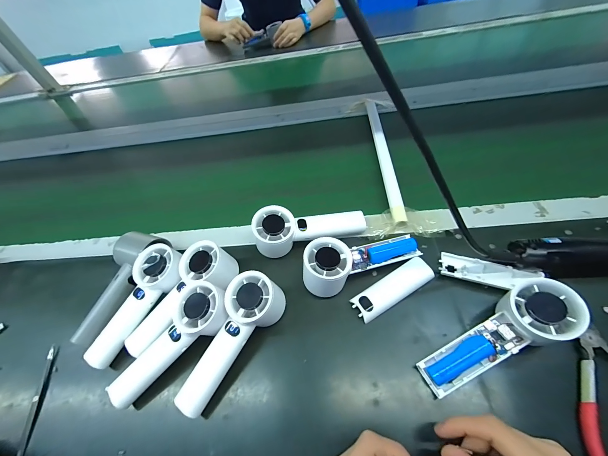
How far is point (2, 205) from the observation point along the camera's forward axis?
2.387ft

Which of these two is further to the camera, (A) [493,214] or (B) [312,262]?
(A) [493,214]

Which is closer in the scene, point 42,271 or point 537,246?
point 537,246

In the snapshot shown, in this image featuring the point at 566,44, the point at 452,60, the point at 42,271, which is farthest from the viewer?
the point at 452,60

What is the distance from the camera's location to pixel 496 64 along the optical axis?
1422 millimetres

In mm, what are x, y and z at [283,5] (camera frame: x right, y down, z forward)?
(-88, -975, 1145)

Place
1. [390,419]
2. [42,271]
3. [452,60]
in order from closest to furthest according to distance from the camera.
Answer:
[390,419] < [42,271] < [452,60]

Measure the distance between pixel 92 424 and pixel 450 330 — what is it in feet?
1.38

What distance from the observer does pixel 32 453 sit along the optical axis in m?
0.28

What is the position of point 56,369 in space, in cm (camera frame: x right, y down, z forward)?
(-31.6, 18.0, 33.4)

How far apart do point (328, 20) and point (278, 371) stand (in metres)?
1.23

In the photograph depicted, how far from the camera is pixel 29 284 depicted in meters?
0.42

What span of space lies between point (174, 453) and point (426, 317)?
0.999 ft

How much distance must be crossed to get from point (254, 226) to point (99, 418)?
28.1 centimetres

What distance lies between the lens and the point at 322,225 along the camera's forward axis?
1.234 ft

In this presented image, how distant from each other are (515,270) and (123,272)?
1.661ft

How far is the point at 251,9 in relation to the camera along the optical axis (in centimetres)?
115.6

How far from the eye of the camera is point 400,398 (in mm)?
269

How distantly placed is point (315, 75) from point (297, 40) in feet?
0.96

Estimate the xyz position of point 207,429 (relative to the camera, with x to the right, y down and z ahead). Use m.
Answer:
(-0.102, 0.215, 0.279)

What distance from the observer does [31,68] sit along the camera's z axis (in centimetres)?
86.4

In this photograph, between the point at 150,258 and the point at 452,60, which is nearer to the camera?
the point at 150,258

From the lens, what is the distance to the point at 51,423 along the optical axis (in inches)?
11.91
